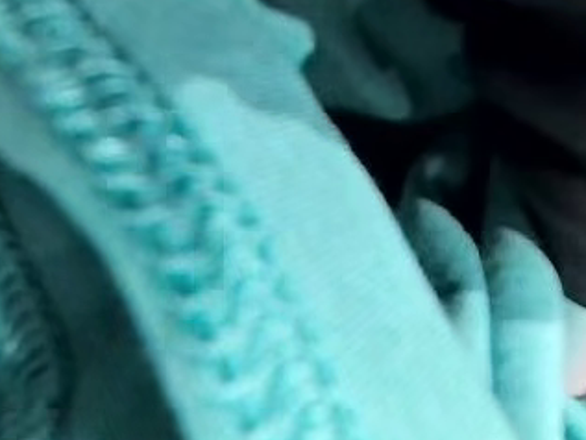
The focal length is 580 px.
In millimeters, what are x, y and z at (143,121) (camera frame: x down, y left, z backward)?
(-9, 13, -54)

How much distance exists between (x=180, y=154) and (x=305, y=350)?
0.02 m

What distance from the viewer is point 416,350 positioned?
0.187 feet

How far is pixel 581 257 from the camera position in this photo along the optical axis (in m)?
0.07

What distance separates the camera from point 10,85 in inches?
2.23

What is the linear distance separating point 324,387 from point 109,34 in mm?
40

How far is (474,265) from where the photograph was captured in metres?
0.07

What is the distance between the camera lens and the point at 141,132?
5.4 cm

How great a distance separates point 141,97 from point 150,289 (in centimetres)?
1.8

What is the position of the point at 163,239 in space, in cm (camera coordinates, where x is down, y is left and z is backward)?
(0.2, 1.1, -5.1)

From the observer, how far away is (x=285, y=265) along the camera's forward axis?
5.6 centimetres

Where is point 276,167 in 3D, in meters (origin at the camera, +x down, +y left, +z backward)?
(-0.005, 0.001, -0.058)

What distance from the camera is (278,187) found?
0.188 ft

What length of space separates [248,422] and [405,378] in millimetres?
16

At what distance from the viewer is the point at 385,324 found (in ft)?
0.19

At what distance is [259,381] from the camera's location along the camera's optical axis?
0.05 metres
